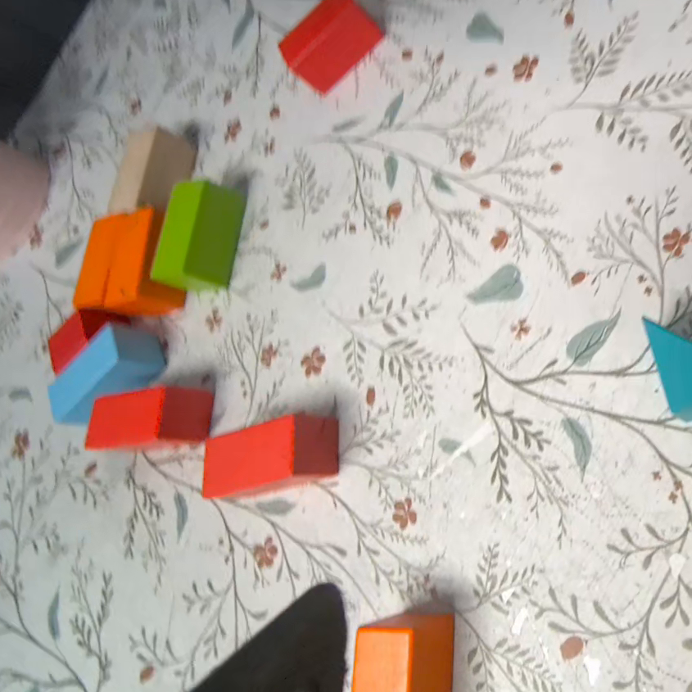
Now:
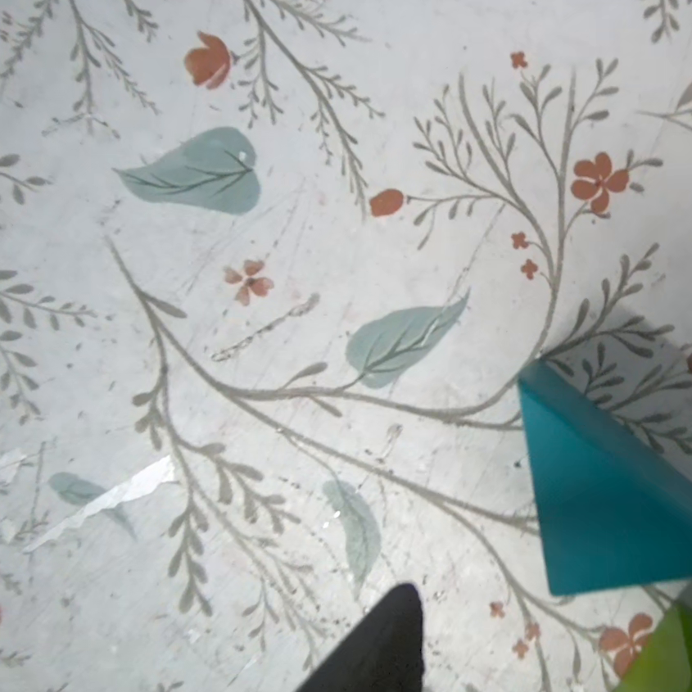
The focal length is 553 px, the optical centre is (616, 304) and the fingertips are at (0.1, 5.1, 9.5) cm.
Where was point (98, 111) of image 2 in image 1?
[457, 272]
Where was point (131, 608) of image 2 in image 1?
[474, 503]
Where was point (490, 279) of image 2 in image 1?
[629, 300]
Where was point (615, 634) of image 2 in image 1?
out of view
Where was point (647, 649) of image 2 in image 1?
out of view
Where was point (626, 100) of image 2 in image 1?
[682, 202]
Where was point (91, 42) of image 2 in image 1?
[454, 246]
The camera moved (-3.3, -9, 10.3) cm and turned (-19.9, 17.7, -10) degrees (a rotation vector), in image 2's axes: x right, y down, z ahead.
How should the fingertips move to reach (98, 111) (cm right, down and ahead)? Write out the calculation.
In image 1: (457, 272)
Lens distortion: small
Without the rotation = (457, 272) rotated by (19.9, -17.7, 10) degrees = (246, -11)
Parallax in x = 246 − 98 = 148 px
Pixels from centre = 246 − 616 = -370 px
Depth = (focal length × move right − pixels from centre × move ahead) ÷ parallax = (553 × (-3.3) − (-370) × 10.3) ÷ 148 = (-1824.9 − (-3811)) ÷ 148 = 1986.1 ÷ 148 = 13.4 cm
Right of the camera ≈ -12.6 cm
Down from the camera ≈ -4.4 cm
From the fingertips = (right, down, depth) − fingertips = (-12.6, -4.4, 13.4) − (0.1, 5.1, 9.5) = (-12.7, -9.5, 3.9) cm
Between the fingers? no
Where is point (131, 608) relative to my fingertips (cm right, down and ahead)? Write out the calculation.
In image 1: (474, 503)
Lens distortion: small
Without the rotation = (474, 503) rotated by (19.9, -17.7, 10) degrees = (264, 270)
Parallax in y = 270 − 608 = -338 px
Pixels from centre = 270 − 304 = -34 px
Depth = (focal length × move down − pixels from centre × move ahead) ÷ parallax = (553 × (-9) − (-34) × 10.3) ÷ (-338) = (-4977 − (-350.2)) ÷ (-338) = -4626.8 ÷ (-338) = 13.7 cm
Right of the camera ≈ -12.0 cm
Down from the camera ≈ 7.1 cm
From the fingertips = (right, down, depth) − fingertips = (-12.0, 7.1, 13.7) − (0.1, 5.1, 9.5) = (-12.1, 2.0, 4.2) cm
Between the fingers? no
